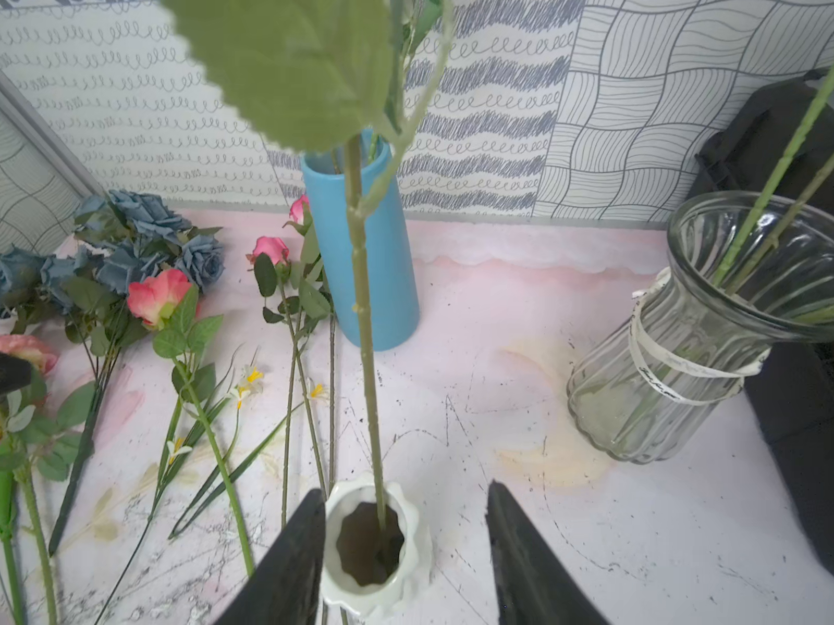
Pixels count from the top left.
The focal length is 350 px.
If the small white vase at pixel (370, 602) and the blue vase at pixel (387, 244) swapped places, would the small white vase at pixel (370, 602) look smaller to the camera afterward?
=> Yes.
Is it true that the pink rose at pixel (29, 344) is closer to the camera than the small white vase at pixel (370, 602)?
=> No.
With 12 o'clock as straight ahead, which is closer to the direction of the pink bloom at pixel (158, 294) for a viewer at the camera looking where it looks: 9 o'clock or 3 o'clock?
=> 9 o'clock.
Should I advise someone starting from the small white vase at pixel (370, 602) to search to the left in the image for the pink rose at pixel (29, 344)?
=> Yes.
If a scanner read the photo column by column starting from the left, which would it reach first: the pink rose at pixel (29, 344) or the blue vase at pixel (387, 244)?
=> The pink rose.
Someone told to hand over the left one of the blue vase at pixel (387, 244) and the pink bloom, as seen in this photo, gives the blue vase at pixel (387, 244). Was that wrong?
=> Yes.
